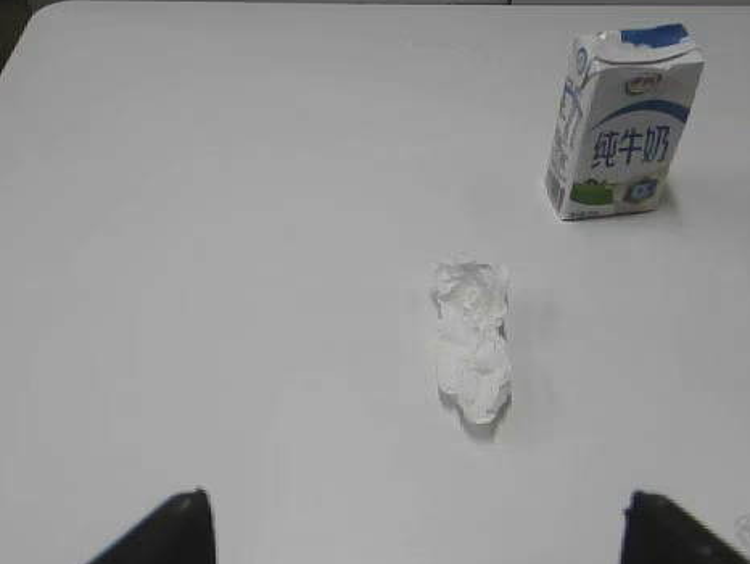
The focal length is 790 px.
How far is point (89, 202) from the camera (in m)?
0.503
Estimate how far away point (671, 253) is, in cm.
47.5
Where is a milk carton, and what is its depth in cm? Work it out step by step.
Location: (622, 124)
Edges: (598, 216), (644, 29)
Size in the image = √((644 − 598)² + (216 − 29)²) = 193 px
Actual size ≈ 10.8 cm
Depth = focal length × actual size / size in the image = 790 × 10.8 / 193 = 44.2 cm
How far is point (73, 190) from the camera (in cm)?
50.9
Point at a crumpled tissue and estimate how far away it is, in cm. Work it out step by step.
Location: (469, 335)
Edges: (435, 346), (506, 343)
Size in the image = √((506 − 435)² + (346 − 343)²) = 71 px
Actual size ≈ 3.7 cm
Depth = focal length × actual size / size in the image = 790 × 3.7 / 71 = 41.2 cm
